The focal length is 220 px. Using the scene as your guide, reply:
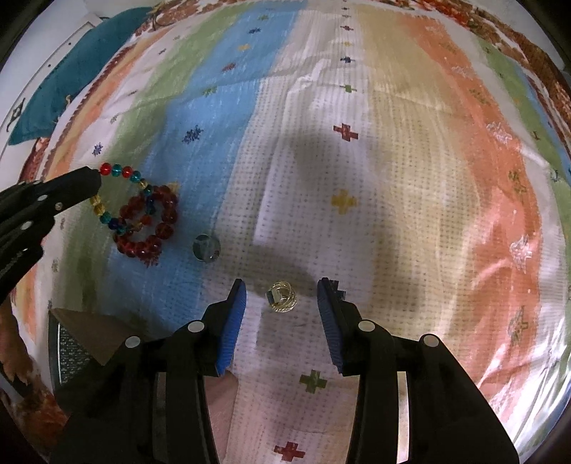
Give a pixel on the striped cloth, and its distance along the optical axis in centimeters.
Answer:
[410, 171], 13.7 centimeters

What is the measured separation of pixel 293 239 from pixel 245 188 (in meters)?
0.052

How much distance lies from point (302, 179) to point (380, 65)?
0.575 feet

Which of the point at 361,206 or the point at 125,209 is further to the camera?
the point at 125,209

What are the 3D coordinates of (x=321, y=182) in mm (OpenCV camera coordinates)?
(24, -34, 143)

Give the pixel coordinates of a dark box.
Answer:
(71,353)

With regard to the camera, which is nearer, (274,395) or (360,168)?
(274,395)

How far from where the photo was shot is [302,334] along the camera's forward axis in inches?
4.75

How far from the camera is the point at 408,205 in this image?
0.132m

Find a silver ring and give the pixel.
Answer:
(206, 247)

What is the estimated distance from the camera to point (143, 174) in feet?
0.596

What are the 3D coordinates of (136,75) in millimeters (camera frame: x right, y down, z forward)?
(-276, -292, 255)

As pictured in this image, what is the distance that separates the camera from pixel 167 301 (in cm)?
14.2

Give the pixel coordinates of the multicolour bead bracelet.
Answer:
[121,200]

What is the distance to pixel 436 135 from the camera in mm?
140

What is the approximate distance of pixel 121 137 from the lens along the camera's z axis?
0.681ft

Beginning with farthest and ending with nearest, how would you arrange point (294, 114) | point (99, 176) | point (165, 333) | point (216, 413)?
1. point (294, 114)
2. point (165, 333)
3. point (99, 176)
4. point (216, 413)

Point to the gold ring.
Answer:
(282, 301)

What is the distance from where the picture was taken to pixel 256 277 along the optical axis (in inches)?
5.32

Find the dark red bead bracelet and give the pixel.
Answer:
[153, 228]

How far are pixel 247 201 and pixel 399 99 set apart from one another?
0.166 meters

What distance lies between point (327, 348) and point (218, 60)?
33.8 centimetres

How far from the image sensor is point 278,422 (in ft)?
0.335
